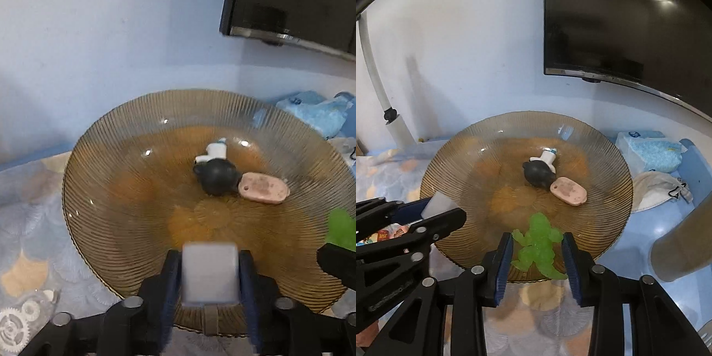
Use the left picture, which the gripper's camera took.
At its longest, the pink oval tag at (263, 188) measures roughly 6.0 cm.
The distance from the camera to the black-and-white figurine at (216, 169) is 25.3 cm.
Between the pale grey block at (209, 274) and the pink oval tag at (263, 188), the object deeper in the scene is the pink oval tag.
